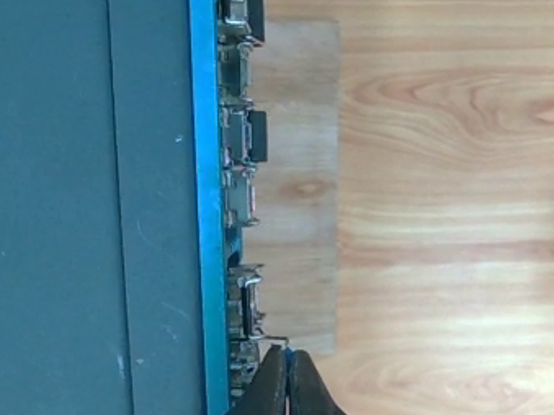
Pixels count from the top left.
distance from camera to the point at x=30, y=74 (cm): 13
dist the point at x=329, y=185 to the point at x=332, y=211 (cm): 2
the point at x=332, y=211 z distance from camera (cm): 43
